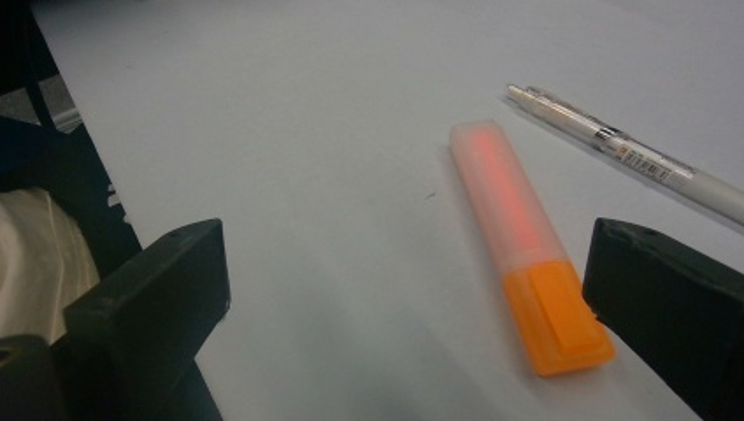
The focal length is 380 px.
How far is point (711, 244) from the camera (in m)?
0.16
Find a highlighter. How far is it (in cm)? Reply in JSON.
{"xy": [529, 255], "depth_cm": 14.6}
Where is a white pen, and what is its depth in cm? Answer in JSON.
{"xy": [634, 153], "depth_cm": 17.9}
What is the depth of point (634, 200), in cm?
17.4
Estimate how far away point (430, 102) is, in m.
0.22
